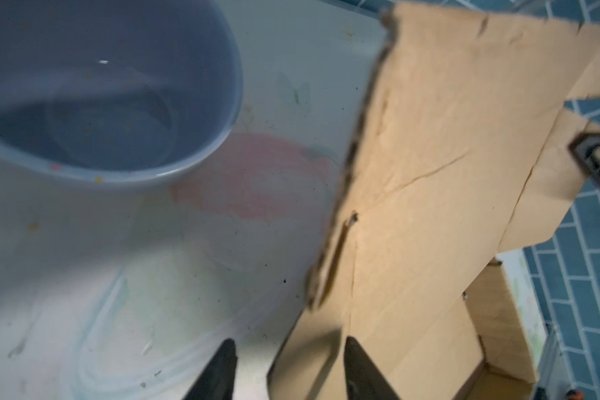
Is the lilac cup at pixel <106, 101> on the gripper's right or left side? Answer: left
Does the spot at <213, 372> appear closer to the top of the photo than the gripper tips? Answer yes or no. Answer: no
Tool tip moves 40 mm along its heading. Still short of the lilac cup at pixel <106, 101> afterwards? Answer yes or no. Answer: yes
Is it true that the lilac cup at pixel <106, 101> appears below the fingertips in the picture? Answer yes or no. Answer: no
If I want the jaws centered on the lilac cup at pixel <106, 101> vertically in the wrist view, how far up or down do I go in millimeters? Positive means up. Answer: 85
